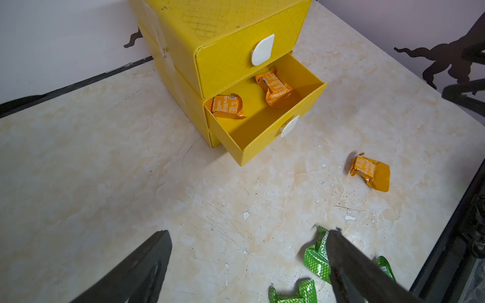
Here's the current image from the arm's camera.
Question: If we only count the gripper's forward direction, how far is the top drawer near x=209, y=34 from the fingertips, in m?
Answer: 0.146m.

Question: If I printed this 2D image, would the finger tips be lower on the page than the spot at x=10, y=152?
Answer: Yes.

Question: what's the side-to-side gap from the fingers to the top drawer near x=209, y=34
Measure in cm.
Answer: Left: 3.6cm.

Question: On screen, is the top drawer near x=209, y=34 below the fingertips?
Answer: No.

